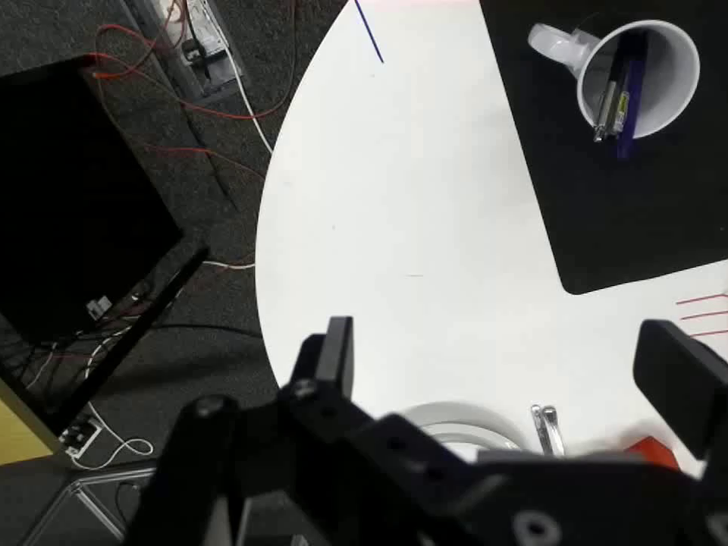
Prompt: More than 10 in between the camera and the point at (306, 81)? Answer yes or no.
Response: Yes

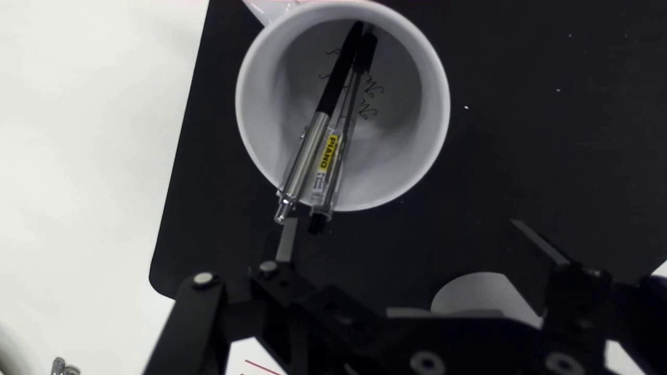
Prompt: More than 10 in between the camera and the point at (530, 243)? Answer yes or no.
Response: No

